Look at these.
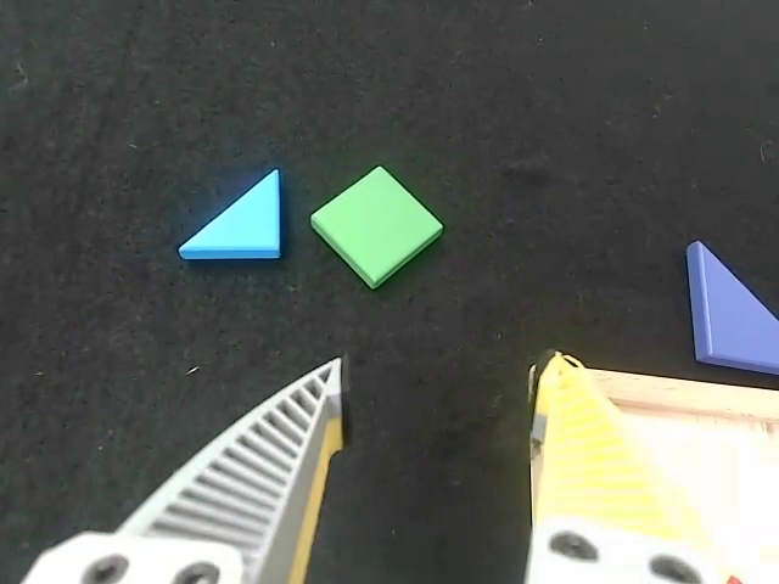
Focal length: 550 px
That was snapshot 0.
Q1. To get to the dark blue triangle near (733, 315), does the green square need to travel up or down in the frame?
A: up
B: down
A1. B

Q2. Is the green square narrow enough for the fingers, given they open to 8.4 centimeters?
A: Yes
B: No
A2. A

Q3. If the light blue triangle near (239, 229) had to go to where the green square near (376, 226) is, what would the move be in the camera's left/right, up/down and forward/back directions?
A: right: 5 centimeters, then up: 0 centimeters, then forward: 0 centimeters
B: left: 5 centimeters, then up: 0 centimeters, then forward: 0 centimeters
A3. A

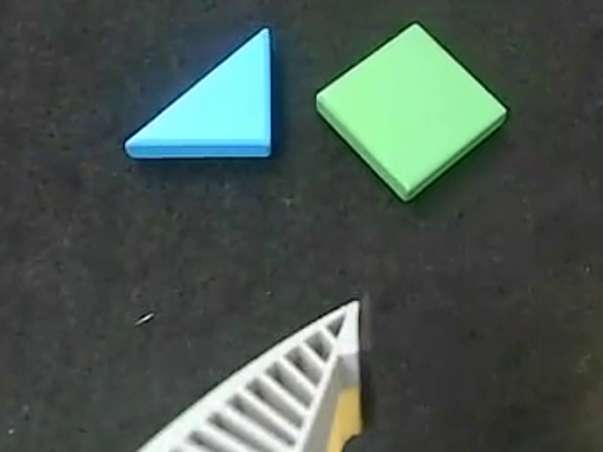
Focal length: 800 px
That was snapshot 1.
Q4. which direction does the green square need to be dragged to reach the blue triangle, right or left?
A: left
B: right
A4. A

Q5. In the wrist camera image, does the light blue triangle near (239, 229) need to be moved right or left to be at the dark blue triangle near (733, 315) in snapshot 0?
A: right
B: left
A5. A

